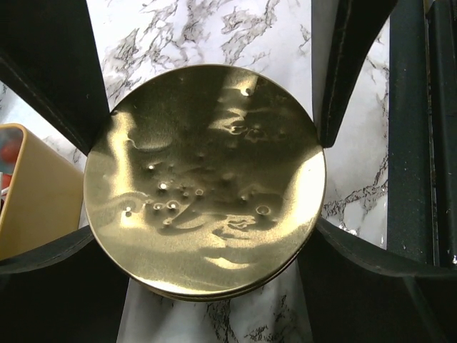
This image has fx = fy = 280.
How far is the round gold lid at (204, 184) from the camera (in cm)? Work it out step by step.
Real size ≈ 8.1 cm
Opposite edges: (147, 287), (264, 77)
Size in pixels = √((264 - 147)² + (287 - 77)²) = 240 px
Depth = focal length × real size / size in pixels = 280 × 8.1 / 240 = 9.4 cm
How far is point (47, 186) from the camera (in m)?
0.144
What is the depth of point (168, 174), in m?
0.093
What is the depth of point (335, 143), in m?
0.171
